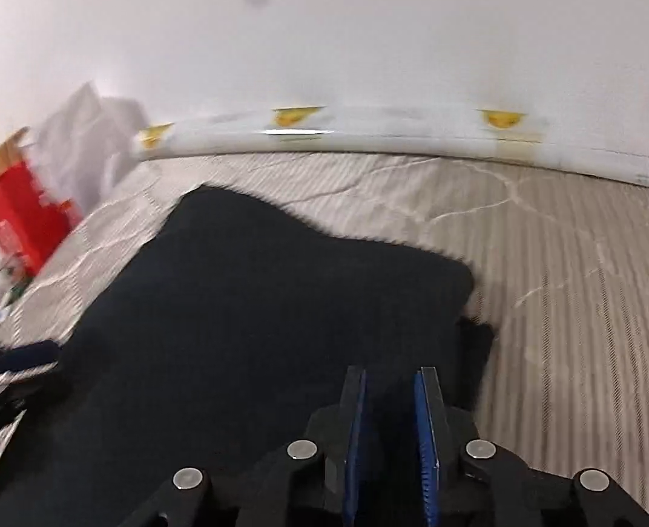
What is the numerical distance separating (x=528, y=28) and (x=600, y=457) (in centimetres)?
36.9

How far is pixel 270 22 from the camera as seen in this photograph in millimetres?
362

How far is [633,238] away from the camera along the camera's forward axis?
25.2 cm

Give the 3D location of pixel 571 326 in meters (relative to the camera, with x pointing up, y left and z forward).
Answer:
(-0.043, -0.169, 0.215)

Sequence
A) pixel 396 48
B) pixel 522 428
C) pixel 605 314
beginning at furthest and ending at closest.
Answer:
pixel 396 48 → pixel 605 314 → pixel 522 428

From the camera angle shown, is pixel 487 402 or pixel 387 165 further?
pixel 387 165

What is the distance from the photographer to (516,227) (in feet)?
0.952

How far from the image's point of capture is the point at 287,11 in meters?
0.348

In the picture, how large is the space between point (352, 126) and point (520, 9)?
8.86 inches

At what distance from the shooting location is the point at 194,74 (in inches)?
17.31

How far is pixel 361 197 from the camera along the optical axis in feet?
1.167

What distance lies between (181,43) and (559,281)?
1.682 ft

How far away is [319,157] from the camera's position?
16.82 inches

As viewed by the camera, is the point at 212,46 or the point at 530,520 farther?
the point at 212,46

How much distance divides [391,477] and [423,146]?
332mm

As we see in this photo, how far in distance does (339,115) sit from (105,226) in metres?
0.328

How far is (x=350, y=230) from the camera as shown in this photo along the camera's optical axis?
32.5cm

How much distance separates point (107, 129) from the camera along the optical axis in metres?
0.525

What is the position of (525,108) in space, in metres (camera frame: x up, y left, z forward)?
(0.169, -0.204, 0.329)

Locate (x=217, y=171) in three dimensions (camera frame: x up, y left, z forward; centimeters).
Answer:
(11.6, 13.9, 45.4)

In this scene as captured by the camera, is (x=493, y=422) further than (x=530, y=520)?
Yes

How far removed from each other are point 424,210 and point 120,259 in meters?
0.323

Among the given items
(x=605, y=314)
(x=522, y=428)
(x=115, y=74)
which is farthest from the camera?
(x=115, y=74)
